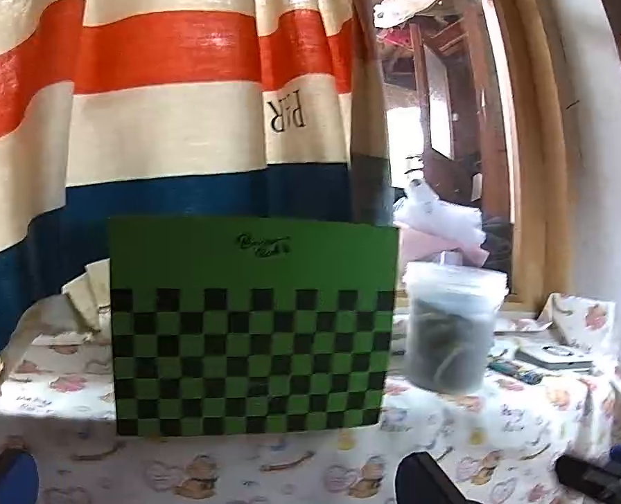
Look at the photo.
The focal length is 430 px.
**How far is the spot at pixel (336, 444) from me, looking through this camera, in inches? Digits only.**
11.2

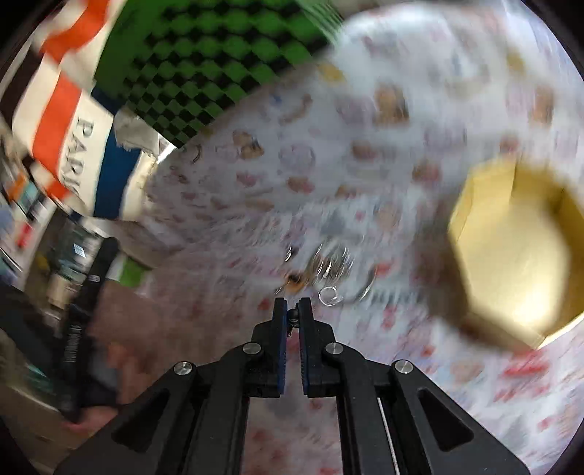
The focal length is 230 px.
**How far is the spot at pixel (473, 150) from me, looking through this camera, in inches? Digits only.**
4.7

